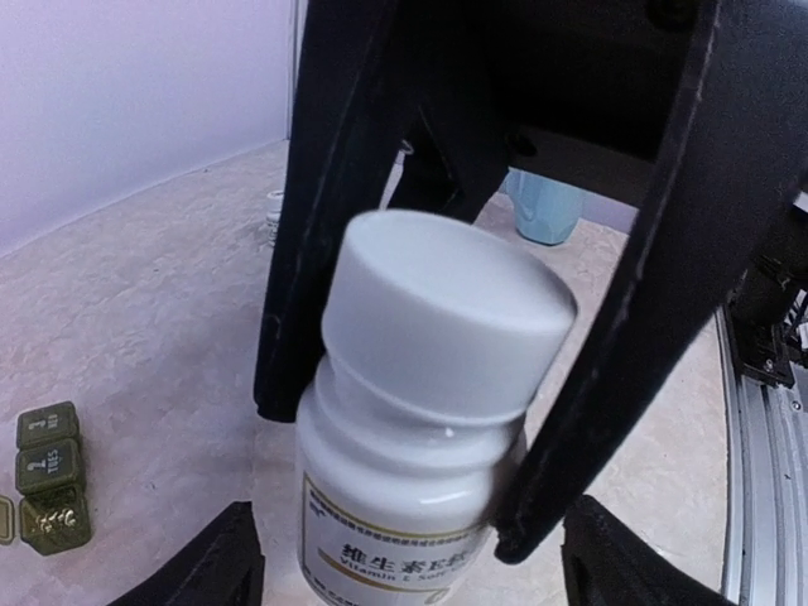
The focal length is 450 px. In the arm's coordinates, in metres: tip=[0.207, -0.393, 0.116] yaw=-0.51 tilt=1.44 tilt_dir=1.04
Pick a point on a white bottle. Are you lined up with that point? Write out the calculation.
White bottle: pixel (447, 322)
Spot straight below the gripper: (410, 524)
Error right in the picture ≈ -0.003 m
Error up in the picture ≈ -0.019 m (as if seen from straight overhead; perspective puts the point's pixel above the landing spot)
Picture right, in the arm's axes = (cos(yaw), sin(yaw)) = (cos(-0.51), sin(-0.51)) = (0.873, -0.488)
Picture up, in the arm's axes = (-sin(yaw), cos(yaw)) = (0.488, 0.873)
Move = error right · picture right + error up · picture up = -0.003 · (0.873, -0.488) + (-0.019) · (0.488, 0.873) = (-0.012, -0.015) m
Goal = tip + move = (0.207, -0.393) + (-0.012, -0.015) = (0.195, -0.408) m
Distance to move = √((-0.012)² + (-0.015)²) = 0.019 m
Lined up (within 0.02 m)? 0.019 < 0.02, so yes
